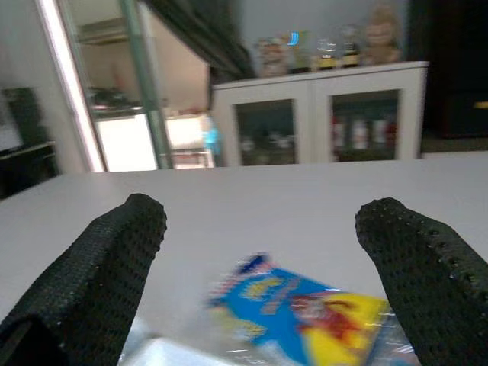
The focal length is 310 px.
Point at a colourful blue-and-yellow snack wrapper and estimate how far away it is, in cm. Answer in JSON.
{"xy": [303, 322], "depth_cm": 23.8}
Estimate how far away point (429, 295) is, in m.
0.069
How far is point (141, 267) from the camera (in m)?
0.082
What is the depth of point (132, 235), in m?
0.079
